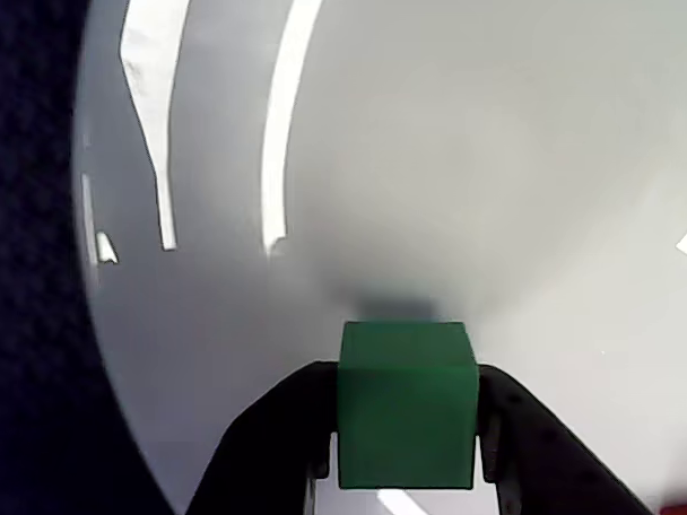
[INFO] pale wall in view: false
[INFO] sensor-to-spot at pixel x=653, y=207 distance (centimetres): 10
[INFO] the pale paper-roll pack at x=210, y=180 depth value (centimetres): not in the image
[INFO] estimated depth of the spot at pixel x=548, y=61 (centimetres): 10
